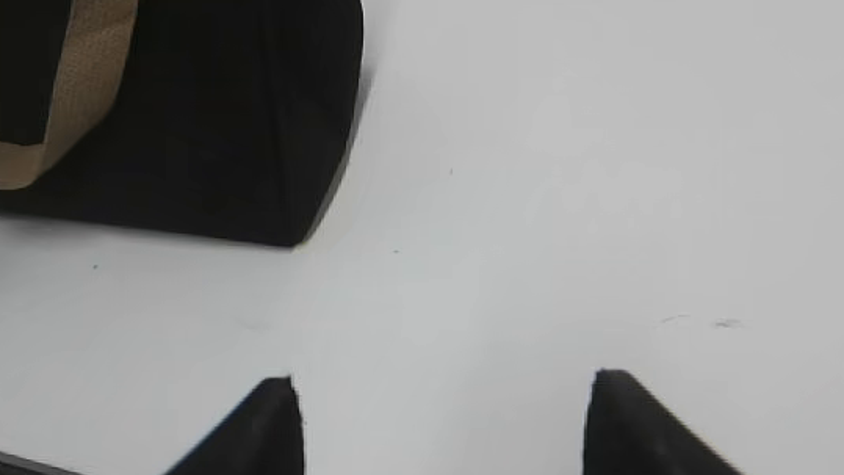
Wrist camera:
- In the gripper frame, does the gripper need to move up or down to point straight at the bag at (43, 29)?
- up
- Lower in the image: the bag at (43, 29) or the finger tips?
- the finger tips
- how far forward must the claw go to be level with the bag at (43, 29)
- roughly 0.253 m
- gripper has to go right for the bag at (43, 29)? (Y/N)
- N
